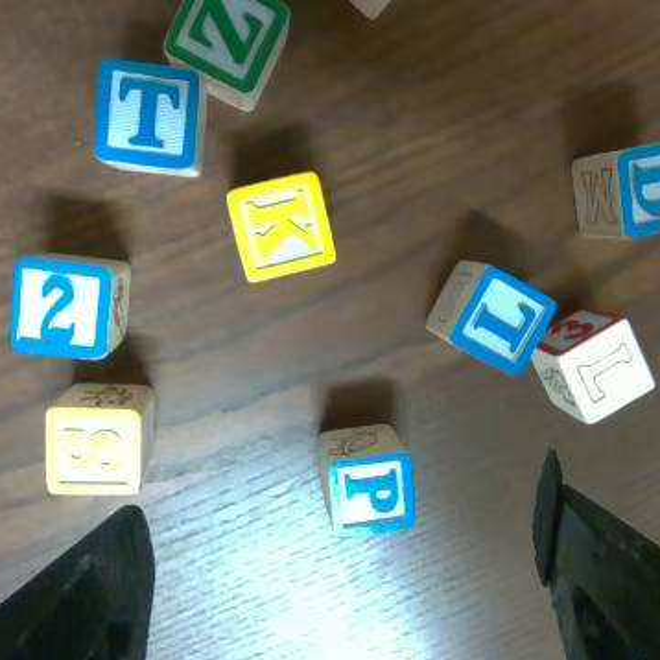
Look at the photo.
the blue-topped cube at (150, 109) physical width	32 mm
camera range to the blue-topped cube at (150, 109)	184 mm
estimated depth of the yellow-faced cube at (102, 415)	197 mm
